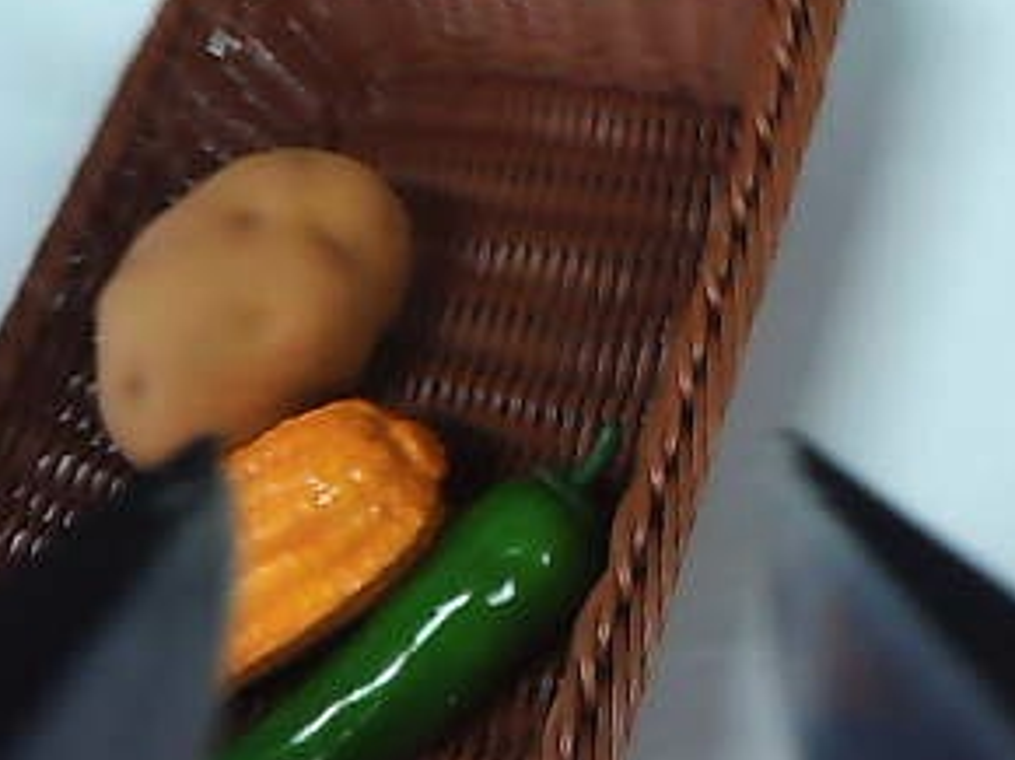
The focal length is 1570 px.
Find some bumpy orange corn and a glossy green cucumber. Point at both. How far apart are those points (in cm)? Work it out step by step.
Bumpy orange corn: at (316, 530), depth ≈ 34.3 cm
Glossy green cucumber: at (407, 660), depth ≈ 33.6 cm
Gap across the image ≈ 3.3 cm
Depth gap = 34.3 - 33.6 = 0.7 cm
Straight-line distance = √(gap across the image² + depth gap²) = √(3.3² + 0.7²) = 3.4 cm
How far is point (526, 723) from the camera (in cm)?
34.8
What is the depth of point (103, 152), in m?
0.420
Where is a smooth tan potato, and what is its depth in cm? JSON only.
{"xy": [253, 299], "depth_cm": 36.7}
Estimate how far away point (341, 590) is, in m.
0.342
